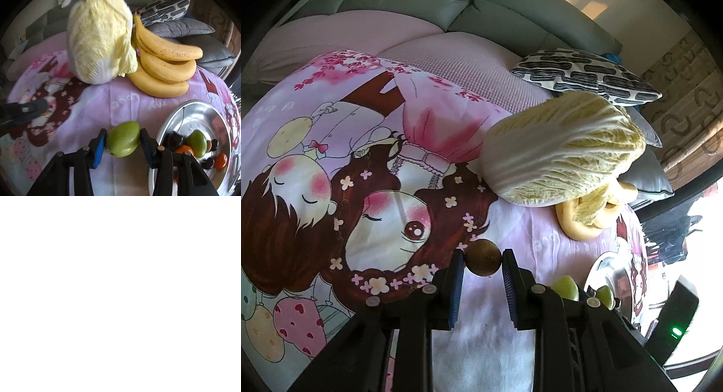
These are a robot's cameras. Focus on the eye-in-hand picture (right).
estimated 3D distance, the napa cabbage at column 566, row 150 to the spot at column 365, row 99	25.1 centimetres
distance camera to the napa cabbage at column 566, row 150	13.0 centimetres
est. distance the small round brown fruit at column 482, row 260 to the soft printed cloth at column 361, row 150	16.2 centimetres
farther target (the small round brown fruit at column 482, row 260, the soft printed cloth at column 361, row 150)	the soft printed cloth
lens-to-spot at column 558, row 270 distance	22.9 centimetres
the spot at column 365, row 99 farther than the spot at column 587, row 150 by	6.1 centimetres
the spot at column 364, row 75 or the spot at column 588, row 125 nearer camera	the spot at column 588, row 125
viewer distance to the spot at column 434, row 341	13.3 centimetres
